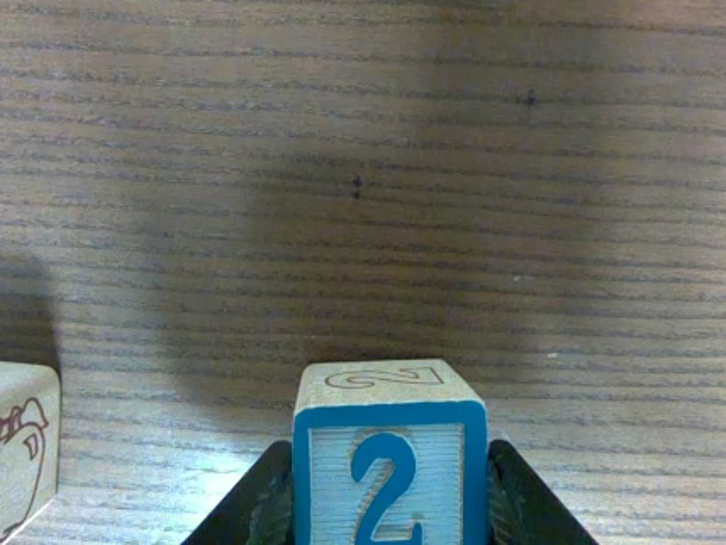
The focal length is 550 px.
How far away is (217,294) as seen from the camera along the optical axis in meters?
0.112

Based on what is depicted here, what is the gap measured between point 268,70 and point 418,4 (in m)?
0.032

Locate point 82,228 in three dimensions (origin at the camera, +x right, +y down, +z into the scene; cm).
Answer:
(-5.6, -0.9, 11.1)

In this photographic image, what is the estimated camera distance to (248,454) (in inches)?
4.56

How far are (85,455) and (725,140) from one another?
147 mm

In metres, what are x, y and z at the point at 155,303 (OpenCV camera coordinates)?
(-0.042, 0.006, 0.112)

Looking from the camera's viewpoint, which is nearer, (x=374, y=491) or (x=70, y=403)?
(x=374, y=491)

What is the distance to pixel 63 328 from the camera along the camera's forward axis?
113 millimetres

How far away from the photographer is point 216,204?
111mm

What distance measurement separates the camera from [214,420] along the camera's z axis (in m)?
0.115

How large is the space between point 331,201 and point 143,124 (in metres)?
0.039

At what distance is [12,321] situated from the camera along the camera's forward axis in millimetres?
113

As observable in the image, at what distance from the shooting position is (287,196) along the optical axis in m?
0.110

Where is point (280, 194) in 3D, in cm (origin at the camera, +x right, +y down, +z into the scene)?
(-1.6, -1.5, 11.0)

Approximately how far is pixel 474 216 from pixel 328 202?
29 mm

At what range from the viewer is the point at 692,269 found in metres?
0.112

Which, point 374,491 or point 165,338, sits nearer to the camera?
point 374,491

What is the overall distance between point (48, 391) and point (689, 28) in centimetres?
14.6

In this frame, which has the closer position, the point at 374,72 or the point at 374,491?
the point at 374,491

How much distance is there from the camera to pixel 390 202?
11.0 cm

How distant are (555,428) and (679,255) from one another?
0.145 feet
